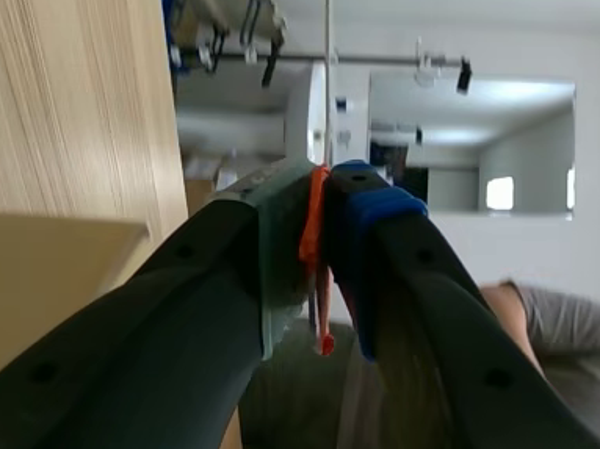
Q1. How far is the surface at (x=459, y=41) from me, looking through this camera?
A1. Somewhere near 244.5 centimeters.

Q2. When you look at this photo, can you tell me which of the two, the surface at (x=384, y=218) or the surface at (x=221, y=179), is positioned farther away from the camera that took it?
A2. Farther: the surface at (x=221, y=179)

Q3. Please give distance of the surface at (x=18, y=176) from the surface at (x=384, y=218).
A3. Roughly 27.7 centimeters in a straight line.

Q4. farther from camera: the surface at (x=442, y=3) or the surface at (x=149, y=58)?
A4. It's the surface at (x=442, y=3).

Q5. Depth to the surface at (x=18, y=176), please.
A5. I'd say 33.0 centimeters.

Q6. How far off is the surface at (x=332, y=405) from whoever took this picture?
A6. Close to 112.1 centimeters.

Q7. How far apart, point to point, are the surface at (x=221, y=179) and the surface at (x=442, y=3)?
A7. Somewhere around 104.2 centimeters.

